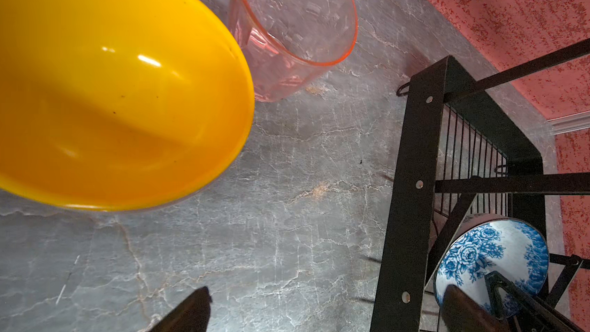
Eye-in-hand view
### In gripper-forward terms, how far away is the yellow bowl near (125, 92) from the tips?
3.5 inches

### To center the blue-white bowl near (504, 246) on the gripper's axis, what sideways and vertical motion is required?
7.4 inches to the right / 3.6 inches down

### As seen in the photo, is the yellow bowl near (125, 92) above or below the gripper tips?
above

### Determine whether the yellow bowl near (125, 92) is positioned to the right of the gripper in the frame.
no

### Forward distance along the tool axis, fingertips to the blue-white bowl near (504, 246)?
4.7 inches

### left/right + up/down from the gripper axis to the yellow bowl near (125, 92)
4.8 inches to the left / 2.4 inches up

